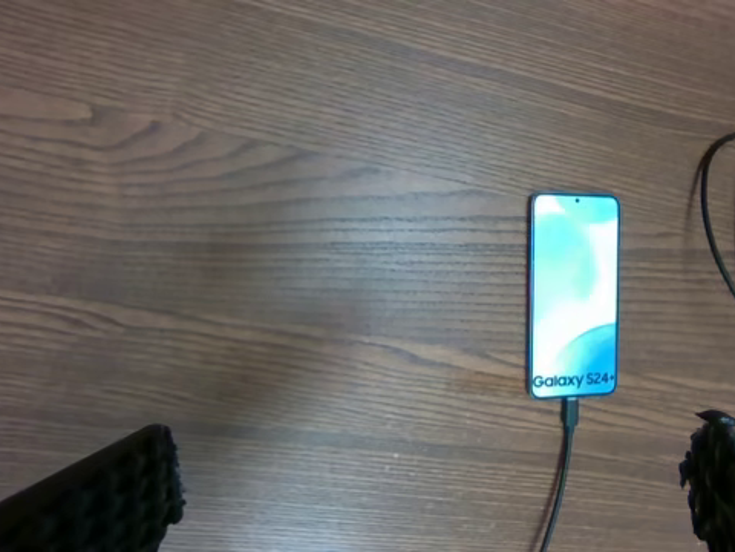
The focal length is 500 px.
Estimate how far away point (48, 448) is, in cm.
31.3
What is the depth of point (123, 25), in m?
0.32
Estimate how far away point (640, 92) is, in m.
0.41
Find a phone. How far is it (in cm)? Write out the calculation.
Pixel: (573, 295)
Edges: (571, 396), (575, 196)
Size in pixels = sqrt((575 - 571)^2 + (396 - 196)^2) = 200 px
True size: about 15.6 cm
Distance from the camera = focal length * true size / size in pixels = 500 * 15.6 / 200 = 39.0 cm
